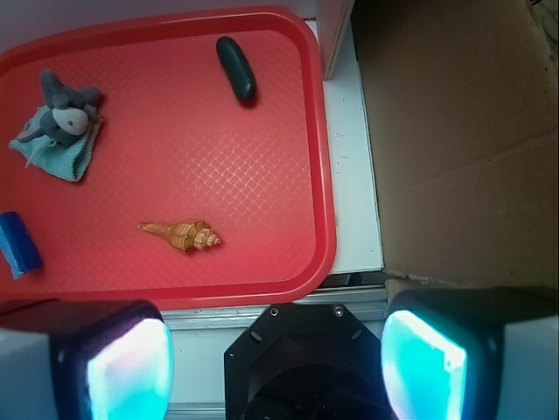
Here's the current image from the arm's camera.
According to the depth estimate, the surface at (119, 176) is 13.2 inches from the camera.
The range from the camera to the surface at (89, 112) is 12.8 inches.
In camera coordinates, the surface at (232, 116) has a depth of 13.4 inches.
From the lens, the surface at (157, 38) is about 13.7 inches away.
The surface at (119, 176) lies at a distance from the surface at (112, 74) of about 5.1 inches.
